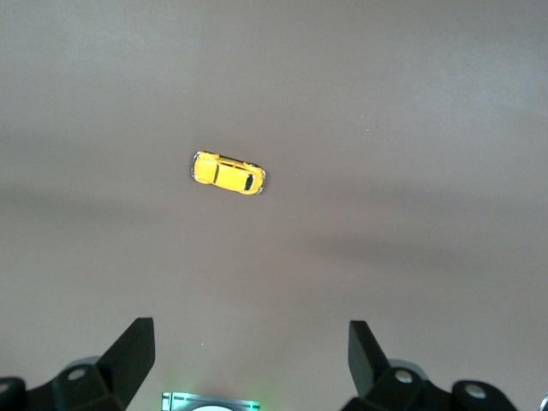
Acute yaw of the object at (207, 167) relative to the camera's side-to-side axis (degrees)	15°
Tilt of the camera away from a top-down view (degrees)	17°
